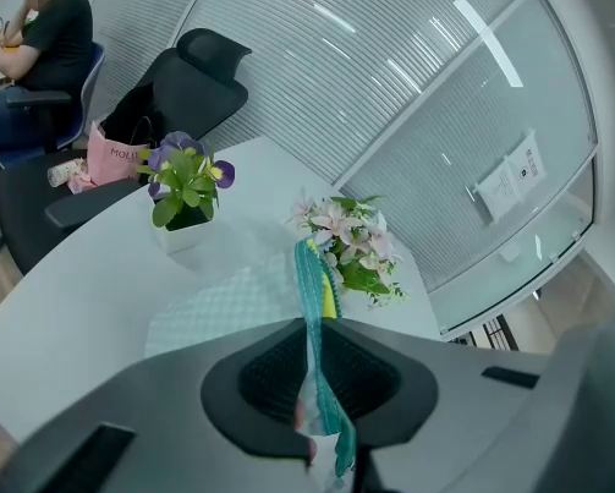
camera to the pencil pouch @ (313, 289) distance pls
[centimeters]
About 12.3 cm.
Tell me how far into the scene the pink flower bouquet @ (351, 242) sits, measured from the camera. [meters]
Its depth is about 0.258 m.
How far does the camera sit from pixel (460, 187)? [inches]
I'd estimate 28.9 in.
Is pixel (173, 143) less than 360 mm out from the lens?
Yes
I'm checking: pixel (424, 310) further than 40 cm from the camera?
Yes
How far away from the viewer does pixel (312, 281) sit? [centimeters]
Roughly 12.6 cm from the viewpoint.
